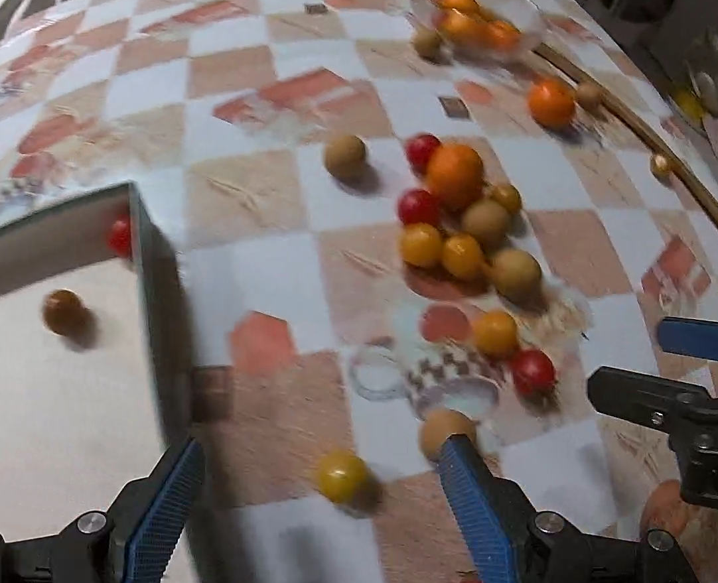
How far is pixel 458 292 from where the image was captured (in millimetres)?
208

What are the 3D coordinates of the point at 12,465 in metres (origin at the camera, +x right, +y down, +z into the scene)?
(-0.168, 0.081, 0.132)

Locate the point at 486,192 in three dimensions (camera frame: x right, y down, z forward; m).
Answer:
(0.074, -0.058, 0.223)

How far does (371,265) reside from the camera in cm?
20.8

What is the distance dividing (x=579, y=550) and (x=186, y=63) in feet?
1.181

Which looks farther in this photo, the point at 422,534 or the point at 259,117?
the point at 259,117

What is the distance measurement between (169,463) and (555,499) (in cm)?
17.8

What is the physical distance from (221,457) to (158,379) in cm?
4.5

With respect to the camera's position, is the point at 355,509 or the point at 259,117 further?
the point at 259,117

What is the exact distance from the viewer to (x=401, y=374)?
186 mm

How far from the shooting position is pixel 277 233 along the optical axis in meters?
0.209

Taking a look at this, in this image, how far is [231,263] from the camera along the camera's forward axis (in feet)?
0.652

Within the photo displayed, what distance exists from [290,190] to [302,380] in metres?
0.107

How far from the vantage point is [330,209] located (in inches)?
8.64

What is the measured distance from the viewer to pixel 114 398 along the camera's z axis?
158mm

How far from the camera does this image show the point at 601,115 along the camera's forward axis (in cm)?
31.0

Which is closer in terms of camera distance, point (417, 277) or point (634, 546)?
point (634, 546)

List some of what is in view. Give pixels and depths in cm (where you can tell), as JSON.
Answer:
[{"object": "shallow box", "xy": [150, 252]}, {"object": "yellow tomato", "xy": [340, 475], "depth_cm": 14.8}, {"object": "brown fruit", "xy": [442, 428]}]
